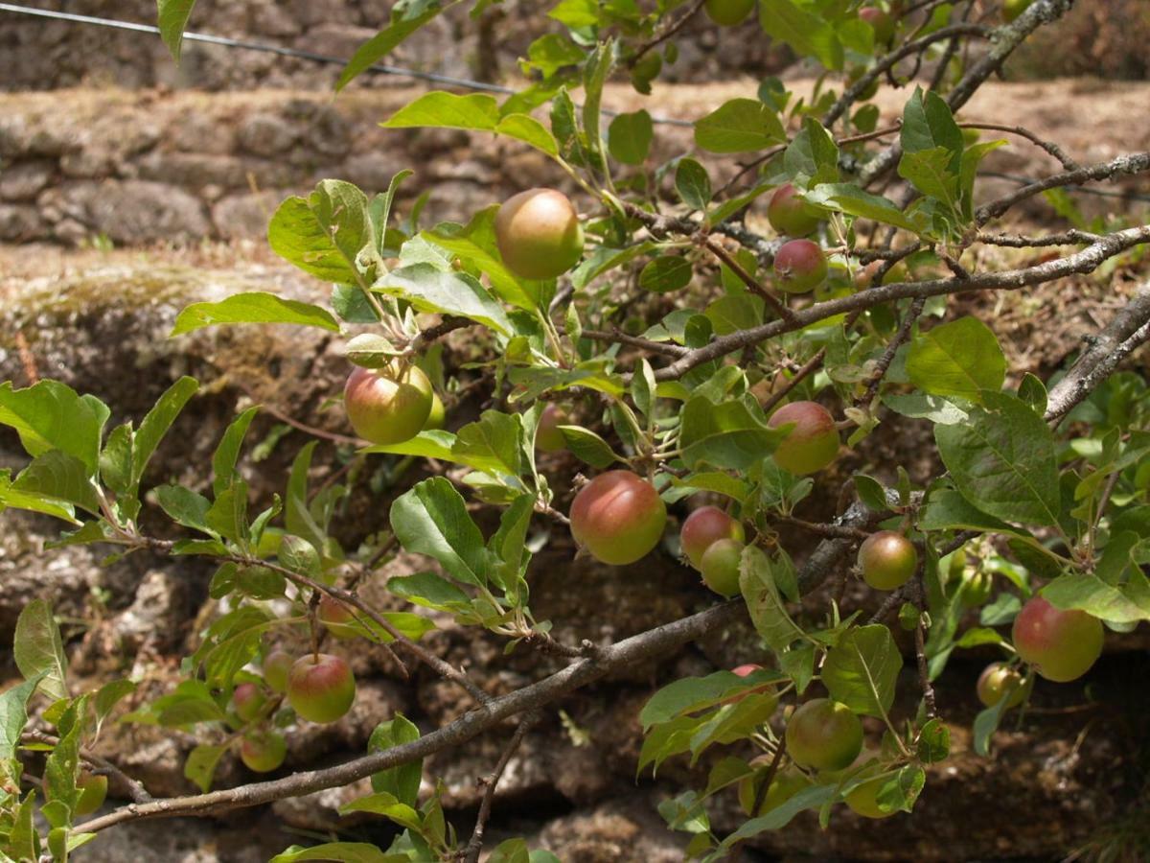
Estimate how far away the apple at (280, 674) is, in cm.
185.6
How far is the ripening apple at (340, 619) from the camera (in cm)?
179.8
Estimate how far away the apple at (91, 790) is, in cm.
173.7
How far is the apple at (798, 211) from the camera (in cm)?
175.6
